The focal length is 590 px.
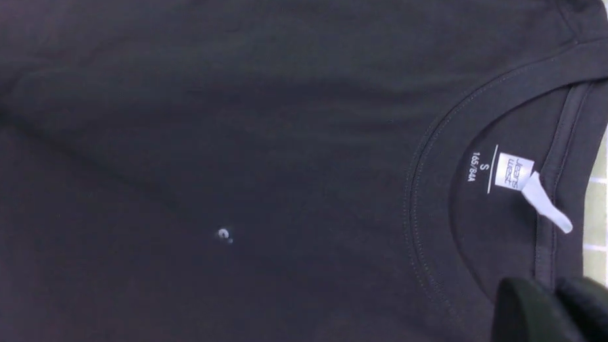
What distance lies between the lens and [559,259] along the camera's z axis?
32.5 centimetres

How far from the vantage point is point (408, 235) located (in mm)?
337

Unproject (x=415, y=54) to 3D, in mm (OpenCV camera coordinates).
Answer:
(71, -74, 375)

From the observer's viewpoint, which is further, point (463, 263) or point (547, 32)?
point (547, 32)

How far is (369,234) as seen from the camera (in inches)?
13.36

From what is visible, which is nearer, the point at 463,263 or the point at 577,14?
the point at 463,263

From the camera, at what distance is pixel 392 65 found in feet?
1.228

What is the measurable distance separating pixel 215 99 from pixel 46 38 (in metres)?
0.123

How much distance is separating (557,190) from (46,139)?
30.7 centimetres

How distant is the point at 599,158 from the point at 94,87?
313 mm

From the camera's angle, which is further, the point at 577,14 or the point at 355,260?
the point at 577,14

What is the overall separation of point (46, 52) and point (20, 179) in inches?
3.41

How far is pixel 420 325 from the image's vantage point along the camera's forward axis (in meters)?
0.319

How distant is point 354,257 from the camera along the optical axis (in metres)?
0.336

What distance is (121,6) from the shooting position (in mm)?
404

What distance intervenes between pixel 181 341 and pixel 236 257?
2.09 inches

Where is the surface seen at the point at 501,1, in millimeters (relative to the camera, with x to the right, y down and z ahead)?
(128, -110, 383)

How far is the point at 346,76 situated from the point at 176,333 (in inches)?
7.17

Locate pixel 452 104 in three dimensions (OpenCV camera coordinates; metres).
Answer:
(0.091, -0.041, 0.361)

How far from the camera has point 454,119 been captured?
1.174 feet

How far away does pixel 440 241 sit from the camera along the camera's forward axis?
33.4cm
